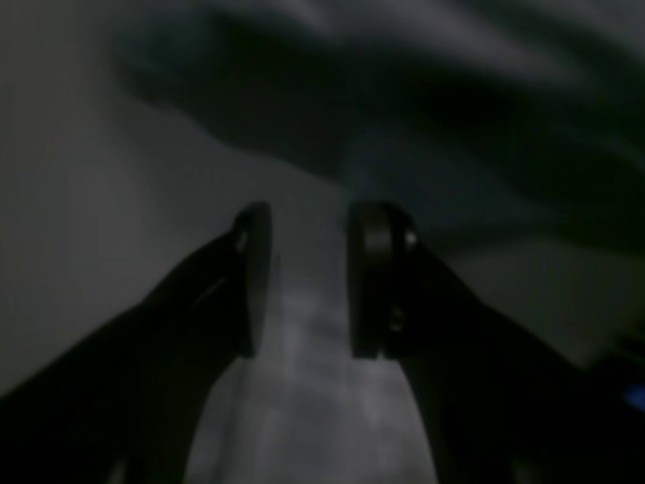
| depth reading for pixel (29, 261) (mm) | 136 |
| pixel (314, 330) distance from viewpoint (mm) | 151 |
| 3D distance between pixel (336, 254) and pixel (29, 261) (mm) | 116 |
